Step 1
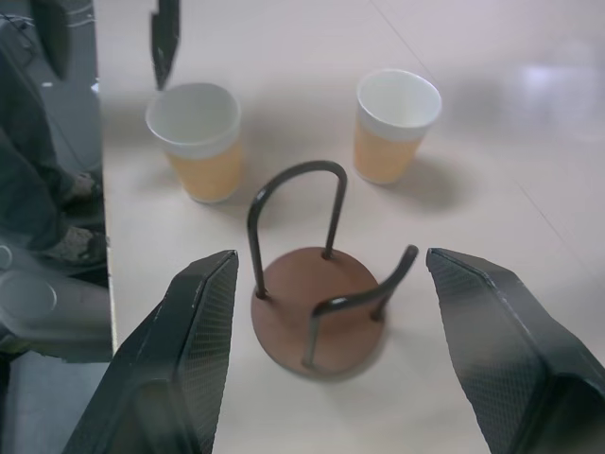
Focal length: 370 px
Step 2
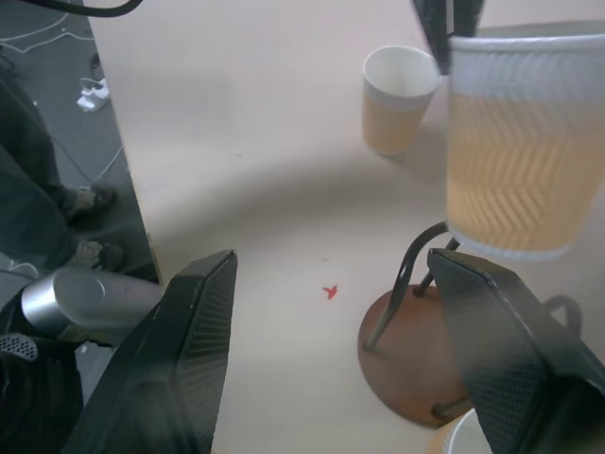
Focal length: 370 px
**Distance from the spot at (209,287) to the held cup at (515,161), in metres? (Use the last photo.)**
0.124

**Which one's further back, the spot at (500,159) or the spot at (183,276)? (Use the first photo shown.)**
spot at (500,159)

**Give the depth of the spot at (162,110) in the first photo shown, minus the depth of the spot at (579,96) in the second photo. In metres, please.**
0.167

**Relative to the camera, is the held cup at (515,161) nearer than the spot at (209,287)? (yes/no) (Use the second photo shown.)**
no

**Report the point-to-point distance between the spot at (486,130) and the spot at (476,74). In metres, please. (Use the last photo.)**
0.020

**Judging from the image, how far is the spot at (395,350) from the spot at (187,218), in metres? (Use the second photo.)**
0.221

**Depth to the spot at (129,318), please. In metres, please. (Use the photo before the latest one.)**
0.288

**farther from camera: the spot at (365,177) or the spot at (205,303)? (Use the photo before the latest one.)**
spot at (365,177)

